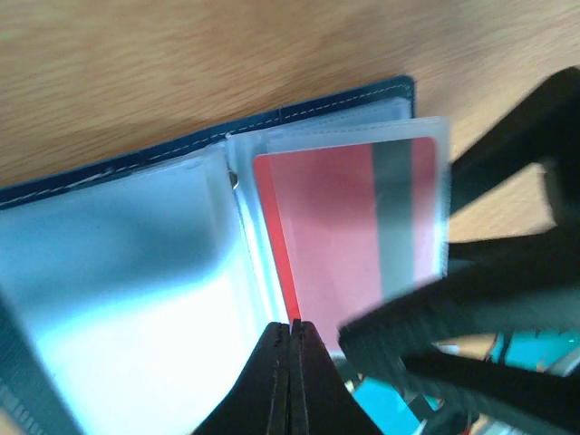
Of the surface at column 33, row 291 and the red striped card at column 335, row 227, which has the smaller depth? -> surface at column 33, row 291
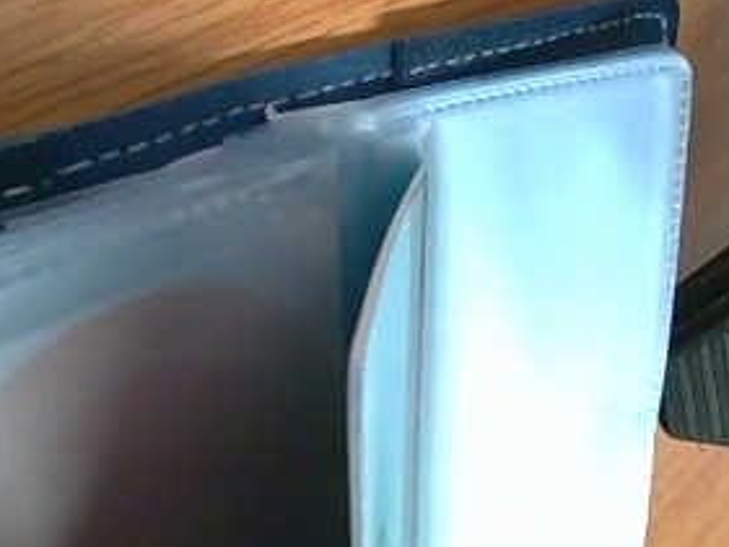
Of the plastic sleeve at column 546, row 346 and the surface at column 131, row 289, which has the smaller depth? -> surface at column 131, row 289
